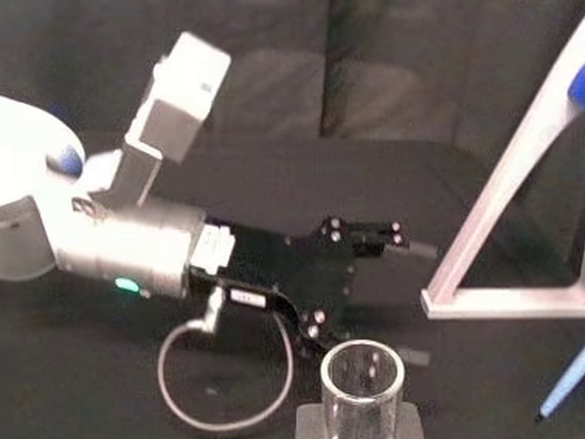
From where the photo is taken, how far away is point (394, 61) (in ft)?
2.51

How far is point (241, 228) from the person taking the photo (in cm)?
38.0

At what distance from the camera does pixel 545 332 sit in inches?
20.35

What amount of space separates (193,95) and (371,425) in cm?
16.7

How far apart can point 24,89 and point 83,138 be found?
87 millimetres

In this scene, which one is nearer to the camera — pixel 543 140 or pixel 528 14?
pixel 543 140

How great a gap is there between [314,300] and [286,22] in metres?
0.46

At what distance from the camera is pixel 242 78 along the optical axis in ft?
2.48

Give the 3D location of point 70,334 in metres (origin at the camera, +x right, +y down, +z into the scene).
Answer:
(-0.167, 0.087, 0.464)

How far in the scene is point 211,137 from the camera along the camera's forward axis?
31.20 inches

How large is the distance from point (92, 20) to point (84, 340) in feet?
1.32

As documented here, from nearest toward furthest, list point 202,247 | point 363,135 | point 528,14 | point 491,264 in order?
1. point 202,247
2. point 491,264
3. point 528,14
4. point 363,135

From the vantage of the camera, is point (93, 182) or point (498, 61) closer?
point (93, 182)

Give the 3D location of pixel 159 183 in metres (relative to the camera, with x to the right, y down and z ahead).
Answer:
(-0.148, -0.040, 0.687)

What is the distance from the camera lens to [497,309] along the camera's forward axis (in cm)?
52.2

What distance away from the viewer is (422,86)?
0.79 meters

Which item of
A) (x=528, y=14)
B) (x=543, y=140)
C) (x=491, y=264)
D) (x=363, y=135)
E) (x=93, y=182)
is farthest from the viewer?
(x=363, y=135)

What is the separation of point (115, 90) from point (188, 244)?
45.3 cm

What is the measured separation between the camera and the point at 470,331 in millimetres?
510

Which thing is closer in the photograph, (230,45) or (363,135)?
(230,45)

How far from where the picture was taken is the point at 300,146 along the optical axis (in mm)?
784

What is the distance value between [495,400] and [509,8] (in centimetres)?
48.3

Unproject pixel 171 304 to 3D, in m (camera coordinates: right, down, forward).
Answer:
(-0.099, 0.070, 0.503)
